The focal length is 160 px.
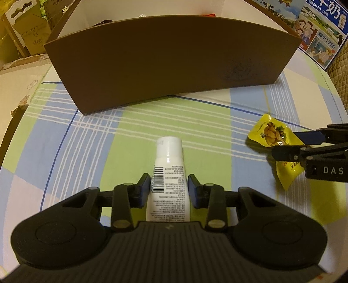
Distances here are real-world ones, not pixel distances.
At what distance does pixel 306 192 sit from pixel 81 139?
0.329 meters

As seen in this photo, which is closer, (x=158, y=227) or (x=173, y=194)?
(x=158, y=227)

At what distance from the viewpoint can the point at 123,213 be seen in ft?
0.220

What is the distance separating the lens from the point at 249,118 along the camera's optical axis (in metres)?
0.221

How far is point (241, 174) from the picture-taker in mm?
183

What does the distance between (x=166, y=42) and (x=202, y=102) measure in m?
0.107

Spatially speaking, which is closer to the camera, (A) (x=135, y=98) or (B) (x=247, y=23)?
(B) (x=247, y=23)

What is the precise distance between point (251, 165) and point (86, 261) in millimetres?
201

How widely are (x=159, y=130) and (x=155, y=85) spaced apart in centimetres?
5.7

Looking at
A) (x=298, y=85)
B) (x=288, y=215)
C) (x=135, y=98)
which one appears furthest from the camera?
(x=298, y=85)

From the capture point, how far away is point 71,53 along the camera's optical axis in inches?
4.53

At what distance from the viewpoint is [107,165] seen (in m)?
0.177

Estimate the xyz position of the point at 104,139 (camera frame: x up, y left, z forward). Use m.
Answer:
(0.000, 0.082, 0.191)

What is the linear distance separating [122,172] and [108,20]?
0.998 ft

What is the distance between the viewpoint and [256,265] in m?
0.036

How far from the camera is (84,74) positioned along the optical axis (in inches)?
5.70

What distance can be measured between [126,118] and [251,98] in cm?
19.7

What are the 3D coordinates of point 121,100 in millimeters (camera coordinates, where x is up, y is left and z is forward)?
(51, 64, 204)

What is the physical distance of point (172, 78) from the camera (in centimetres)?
19.3

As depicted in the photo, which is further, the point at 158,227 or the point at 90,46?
the point at 90,46

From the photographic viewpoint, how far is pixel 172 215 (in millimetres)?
115

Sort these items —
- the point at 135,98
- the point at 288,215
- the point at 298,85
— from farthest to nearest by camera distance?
the point at 298,85, the point at 135,98, the point at 288,215

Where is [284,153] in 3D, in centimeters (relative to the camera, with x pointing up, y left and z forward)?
(-1.5, -12.1, 14.2)
